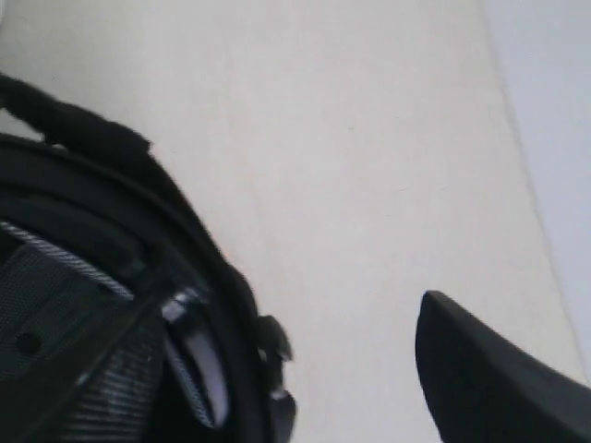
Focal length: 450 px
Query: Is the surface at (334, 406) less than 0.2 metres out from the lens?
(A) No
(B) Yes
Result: A
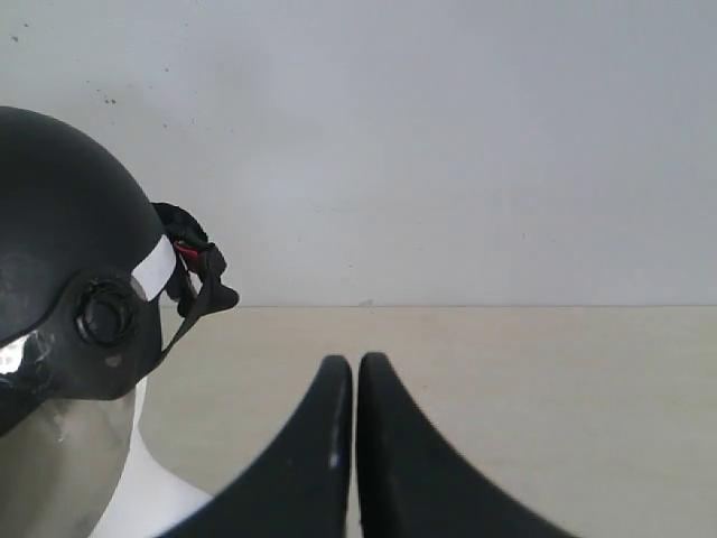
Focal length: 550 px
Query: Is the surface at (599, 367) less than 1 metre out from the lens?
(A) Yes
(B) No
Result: A
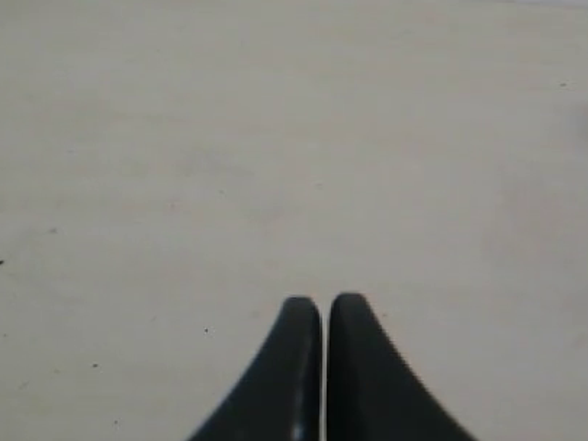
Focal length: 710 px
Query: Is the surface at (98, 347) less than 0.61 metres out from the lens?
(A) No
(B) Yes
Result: B
